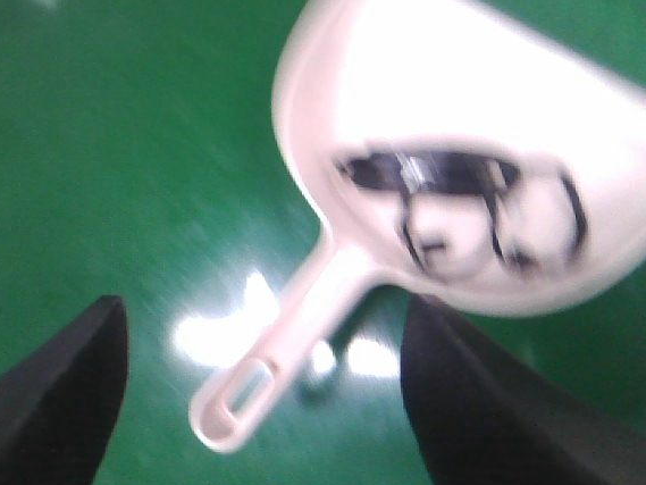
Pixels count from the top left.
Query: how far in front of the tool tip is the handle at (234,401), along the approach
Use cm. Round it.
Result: Around 13 cm
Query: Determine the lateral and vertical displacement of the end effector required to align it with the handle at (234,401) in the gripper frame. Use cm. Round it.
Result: Left: 2 cm, then down: 14 cm
